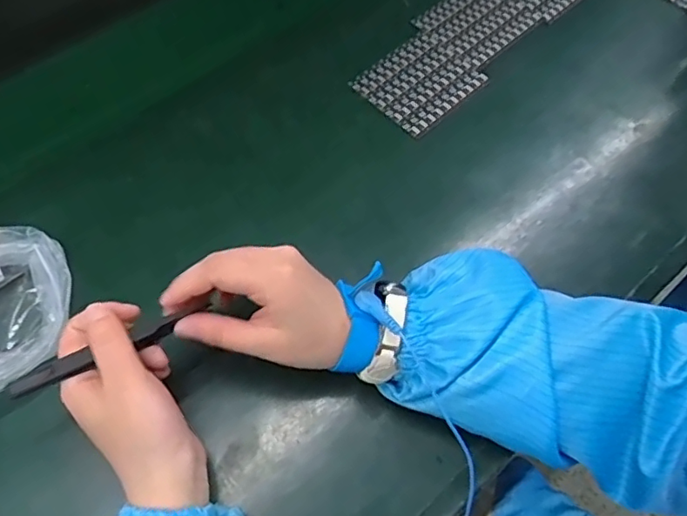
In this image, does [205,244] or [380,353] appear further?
[205,244]

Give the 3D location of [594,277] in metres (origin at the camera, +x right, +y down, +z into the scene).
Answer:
(0.187, 0.014, 0.439)

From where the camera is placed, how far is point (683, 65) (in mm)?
530

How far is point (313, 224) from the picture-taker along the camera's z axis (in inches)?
17.86

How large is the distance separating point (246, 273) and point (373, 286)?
0.087 m

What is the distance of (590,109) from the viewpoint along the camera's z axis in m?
0.511

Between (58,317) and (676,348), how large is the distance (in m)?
0.377

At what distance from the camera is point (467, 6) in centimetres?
55.8

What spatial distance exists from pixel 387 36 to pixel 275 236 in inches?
8.90

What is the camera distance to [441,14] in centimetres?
54.9

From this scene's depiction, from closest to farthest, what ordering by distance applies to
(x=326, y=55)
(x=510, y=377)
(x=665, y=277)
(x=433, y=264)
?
(x=510, y=377), (x=433, y=264), (x=665, y=277), (x=326, y=55)

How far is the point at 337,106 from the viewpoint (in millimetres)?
495

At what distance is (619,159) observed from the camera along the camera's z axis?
486 mm

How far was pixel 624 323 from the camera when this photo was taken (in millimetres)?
344

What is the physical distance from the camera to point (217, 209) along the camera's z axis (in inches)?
18.07

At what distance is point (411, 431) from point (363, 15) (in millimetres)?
381

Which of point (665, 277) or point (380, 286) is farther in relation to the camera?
point (665, 277)

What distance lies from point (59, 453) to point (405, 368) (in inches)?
8.91

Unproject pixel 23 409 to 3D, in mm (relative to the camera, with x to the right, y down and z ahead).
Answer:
(-212, 100, 356)

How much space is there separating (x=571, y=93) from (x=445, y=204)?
6.56 inches

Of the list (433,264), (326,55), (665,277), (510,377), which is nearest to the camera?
(510,377)

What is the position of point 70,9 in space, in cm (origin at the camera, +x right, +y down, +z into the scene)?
(-44.0, -40.0, 87.1)
